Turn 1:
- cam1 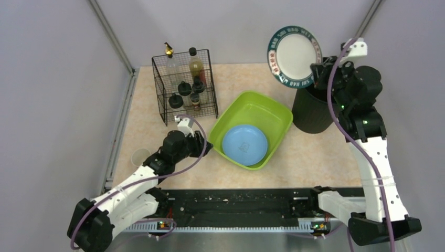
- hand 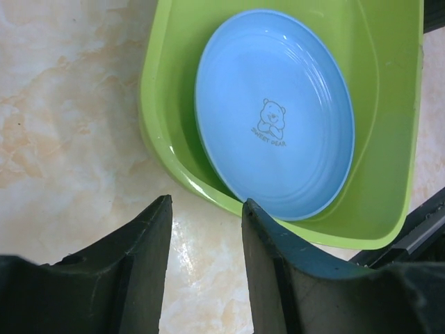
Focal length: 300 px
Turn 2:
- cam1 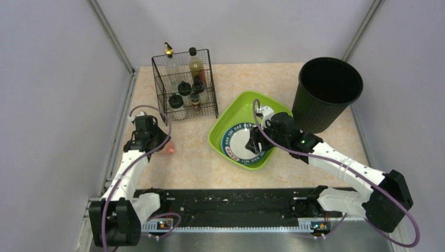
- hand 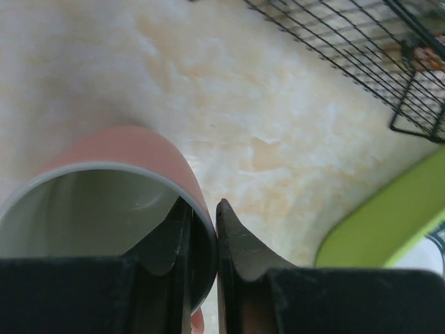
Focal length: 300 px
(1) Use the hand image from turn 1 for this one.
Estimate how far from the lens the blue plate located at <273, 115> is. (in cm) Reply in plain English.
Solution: Maybe 30.4 cm.
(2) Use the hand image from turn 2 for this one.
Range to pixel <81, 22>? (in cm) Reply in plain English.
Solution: The camera is 17.3 cm from pixel <81, 22>.
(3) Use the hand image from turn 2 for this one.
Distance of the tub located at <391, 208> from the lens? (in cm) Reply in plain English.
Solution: Somewhere near 29.6 cm.
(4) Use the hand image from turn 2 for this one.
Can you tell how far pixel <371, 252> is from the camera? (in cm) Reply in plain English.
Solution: Close to 25.7 cm.
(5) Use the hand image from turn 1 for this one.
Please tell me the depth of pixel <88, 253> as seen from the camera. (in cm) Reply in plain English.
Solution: Roughly 7.8 cm from the viewpoint.
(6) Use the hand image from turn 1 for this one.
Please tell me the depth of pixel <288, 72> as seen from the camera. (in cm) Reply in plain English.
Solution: Close to 31.5 cm.
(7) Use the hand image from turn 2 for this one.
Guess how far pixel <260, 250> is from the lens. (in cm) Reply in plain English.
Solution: Its depth is about 8.4 cm.
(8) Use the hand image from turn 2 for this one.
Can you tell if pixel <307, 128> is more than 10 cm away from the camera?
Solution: yes
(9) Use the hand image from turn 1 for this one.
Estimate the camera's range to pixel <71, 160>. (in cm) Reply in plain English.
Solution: It's roughly 20.7 cm from the lens.
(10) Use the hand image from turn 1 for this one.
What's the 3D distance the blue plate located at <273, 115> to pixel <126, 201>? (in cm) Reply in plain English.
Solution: About 16.6 cm apart.
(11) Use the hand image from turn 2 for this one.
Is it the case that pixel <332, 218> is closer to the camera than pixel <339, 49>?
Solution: no
